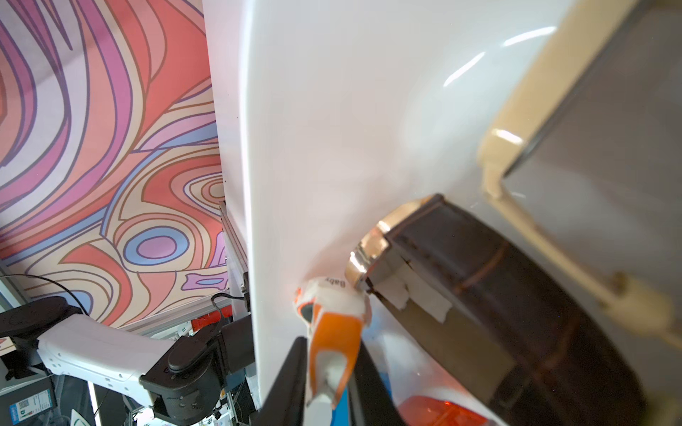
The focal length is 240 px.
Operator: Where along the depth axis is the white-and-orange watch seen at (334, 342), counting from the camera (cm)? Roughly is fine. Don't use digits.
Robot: eight centimetres
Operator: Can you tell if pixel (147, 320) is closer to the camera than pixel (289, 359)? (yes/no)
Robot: no
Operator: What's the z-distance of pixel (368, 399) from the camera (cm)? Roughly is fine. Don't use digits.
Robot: six centimetres
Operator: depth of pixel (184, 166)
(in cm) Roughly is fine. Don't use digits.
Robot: forty-seven centimetres
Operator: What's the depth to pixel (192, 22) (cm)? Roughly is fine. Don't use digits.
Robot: thirty-seven centimetres
